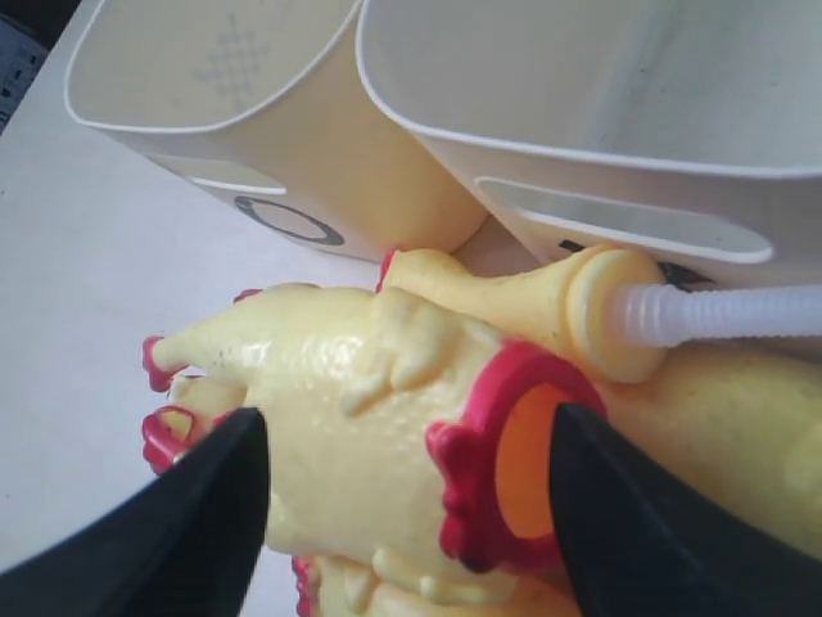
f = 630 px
For the jaws to reach the white tube located at [658, 315], they need to travel 2.7 inches right, 0.2 inches up and 2.1 inches forward.
